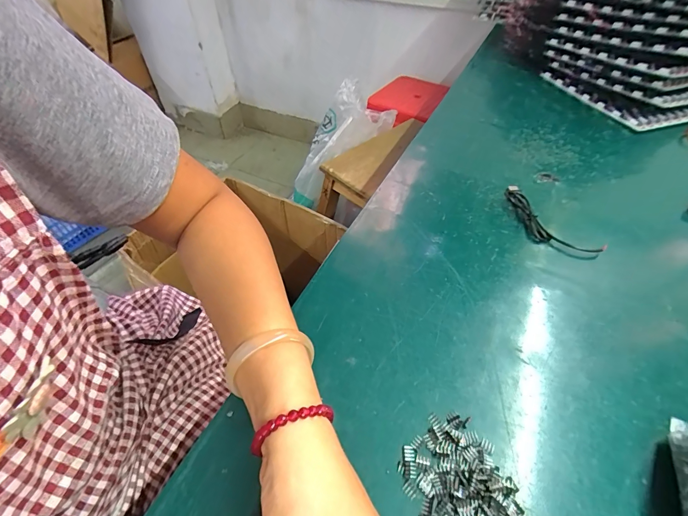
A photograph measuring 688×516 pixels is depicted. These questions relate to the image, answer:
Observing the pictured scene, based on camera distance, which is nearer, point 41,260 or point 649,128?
point 41,260

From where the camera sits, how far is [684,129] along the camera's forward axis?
1.884 ft

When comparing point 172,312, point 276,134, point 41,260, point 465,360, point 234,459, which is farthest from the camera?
point 276,134

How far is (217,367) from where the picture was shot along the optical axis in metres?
0.403

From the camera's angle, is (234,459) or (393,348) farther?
(393,348)

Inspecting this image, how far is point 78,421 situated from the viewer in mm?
215

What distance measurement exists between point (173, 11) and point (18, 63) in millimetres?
1632

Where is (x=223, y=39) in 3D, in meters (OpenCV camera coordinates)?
(-0.535, -0.970, 1.517)

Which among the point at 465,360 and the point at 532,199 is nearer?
the point at 465,360

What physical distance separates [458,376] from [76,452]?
0.276 metres

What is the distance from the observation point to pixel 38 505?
0.197m

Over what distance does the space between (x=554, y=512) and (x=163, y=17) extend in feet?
6.265

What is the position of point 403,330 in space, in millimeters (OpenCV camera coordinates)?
(54, 66, 311)

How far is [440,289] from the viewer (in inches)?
13.60

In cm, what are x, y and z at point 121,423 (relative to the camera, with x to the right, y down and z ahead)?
(-19.6, 14.6, 30.2)

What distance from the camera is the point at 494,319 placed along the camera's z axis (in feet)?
1.076

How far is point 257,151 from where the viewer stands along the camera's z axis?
5.827 ft

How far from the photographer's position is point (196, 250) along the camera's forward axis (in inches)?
11.39

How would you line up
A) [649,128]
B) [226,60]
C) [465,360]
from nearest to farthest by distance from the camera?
1. [465,360]
2. [649,128]
3. [226,60]

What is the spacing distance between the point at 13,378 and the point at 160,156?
0.158 meters

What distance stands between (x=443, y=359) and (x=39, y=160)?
31.0cm

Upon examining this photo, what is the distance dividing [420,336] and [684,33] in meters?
0.655

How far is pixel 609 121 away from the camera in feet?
1.927
